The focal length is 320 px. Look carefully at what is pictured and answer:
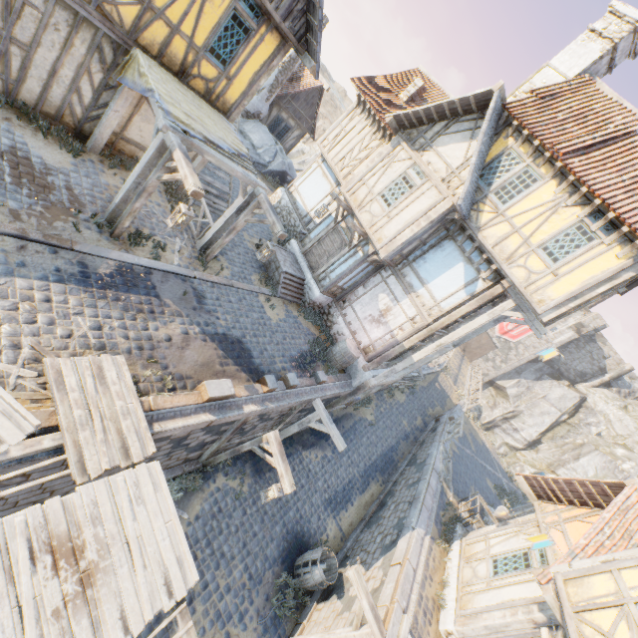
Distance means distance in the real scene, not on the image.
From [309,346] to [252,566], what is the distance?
711cm

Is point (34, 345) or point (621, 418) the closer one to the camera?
point (34, 345)

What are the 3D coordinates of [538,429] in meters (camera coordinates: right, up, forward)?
(26.01, -13.04, 37.75)

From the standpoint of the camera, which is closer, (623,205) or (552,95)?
(623,205)

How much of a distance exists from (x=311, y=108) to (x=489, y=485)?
1098 inches

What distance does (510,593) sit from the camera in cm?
895

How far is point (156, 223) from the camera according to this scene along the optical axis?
954 cm

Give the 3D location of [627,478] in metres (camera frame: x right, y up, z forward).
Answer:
(30.01, -15.47, 31.03)

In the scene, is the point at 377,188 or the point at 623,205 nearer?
the point at 623,205

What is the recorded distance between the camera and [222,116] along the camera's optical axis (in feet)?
32.2

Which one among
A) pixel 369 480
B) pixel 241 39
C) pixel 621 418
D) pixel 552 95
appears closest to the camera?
pixel 241 39

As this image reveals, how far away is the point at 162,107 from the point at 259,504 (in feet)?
38.2

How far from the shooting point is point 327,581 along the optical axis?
9703 millimetres

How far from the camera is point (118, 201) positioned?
7.77 m

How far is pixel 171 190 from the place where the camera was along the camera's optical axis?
36.2 feet

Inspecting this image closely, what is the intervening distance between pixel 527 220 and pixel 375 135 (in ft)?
26.4

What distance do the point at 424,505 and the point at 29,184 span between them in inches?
598

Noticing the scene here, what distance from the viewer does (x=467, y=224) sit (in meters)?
11.1

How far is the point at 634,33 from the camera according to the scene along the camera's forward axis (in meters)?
10.7

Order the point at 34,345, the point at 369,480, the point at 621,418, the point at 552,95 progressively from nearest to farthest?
1. the point at 34,345
2. the point at 552,95
3. the point at 369,480
4. the point at 621,418

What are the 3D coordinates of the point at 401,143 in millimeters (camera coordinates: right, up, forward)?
(3192, 6830, 12383)

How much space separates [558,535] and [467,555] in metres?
3.17

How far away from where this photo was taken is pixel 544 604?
8133 mm
